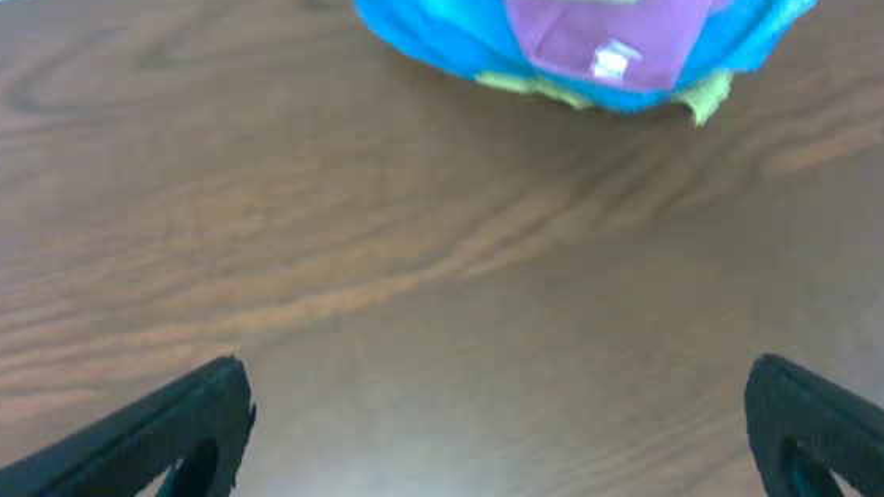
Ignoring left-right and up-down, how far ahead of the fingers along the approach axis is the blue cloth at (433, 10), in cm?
31.7 cm
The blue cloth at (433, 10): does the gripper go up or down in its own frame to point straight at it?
Up
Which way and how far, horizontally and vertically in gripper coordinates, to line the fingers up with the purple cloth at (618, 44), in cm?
8.4 cm to the right / 3.0 cm up
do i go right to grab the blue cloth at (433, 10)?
No
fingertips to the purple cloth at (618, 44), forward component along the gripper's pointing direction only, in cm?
28.8 cm
